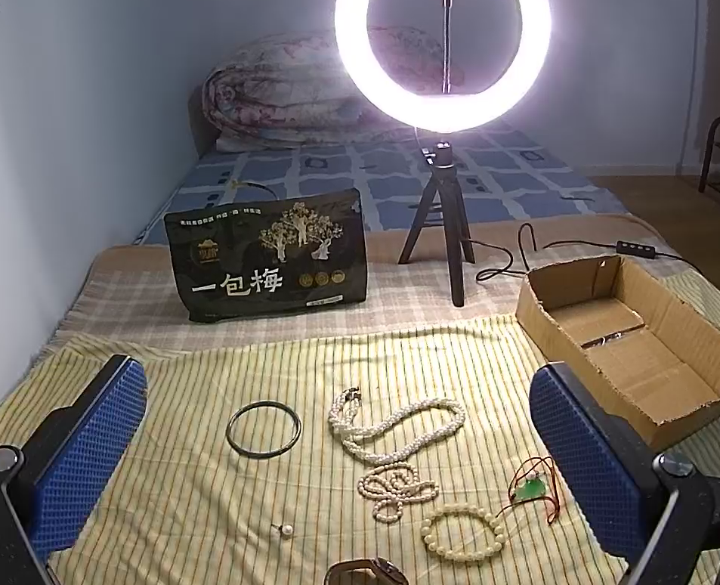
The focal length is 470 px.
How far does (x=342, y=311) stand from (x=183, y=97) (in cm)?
86.9

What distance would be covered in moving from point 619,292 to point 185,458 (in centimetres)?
54.8

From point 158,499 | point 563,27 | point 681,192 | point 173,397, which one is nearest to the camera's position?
point 158,499

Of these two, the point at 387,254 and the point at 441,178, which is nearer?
the point at 441,178

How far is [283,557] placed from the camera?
12.37 inches

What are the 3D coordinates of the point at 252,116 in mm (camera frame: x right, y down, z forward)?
(-294, -481, 1193)

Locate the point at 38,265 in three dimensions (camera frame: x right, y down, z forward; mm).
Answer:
(-422, -22, 511)

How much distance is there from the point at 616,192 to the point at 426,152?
5.257 ft

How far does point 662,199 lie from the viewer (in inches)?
66.59

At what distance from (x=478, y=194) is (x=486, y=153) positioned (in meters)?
0.322

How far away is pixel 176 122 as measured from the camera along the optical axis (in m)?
1.052

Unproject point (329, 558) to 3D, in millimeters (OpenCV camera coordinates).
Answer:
(-20, 204, 315)

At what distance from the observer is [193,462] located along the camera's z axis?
1.256 feet

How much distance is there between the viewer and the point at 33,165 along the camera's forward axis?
0.487m

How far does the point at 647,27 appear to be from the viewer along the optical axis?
5.070 feet

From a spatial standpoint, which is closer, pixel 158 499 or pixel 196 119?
pixel 158 499

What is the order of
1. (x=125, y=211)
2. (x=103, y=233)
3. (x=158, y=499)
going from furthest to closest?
(x=125, y=211), (x=103, y=233), (x=158, y=499)

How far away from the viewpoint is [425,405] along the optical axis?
17.40 inches

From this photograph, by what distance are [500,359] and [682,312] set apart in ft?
0.752

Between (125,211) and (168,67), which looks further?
(168,67)

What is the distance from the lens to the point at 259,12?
1436 mm

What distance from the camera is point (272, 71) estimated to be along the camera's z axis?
1.143 meters

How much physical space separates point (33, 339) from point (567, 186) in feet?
3.492
